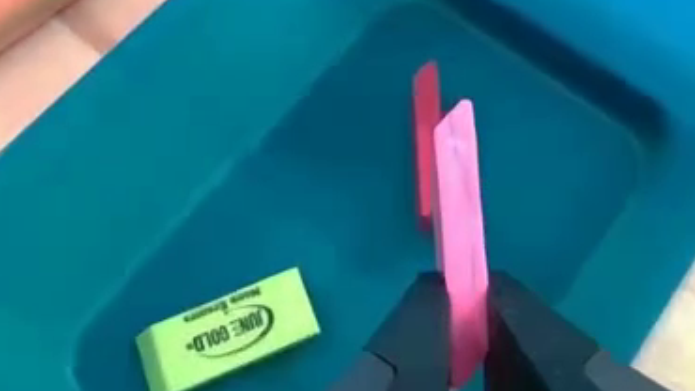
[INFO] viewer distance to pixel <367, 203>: 19.0 cm
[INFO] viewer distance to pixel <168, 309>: 18.3 cm
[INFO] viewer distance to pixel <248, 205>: 19.2 cm
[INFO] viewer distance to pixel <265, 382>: 17.5 cm
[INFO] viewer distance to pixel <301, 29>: 18.4 cm
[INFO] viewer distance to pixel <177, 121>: 16.4 cm
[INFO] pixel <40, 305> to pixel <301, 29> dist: 10.3 cm
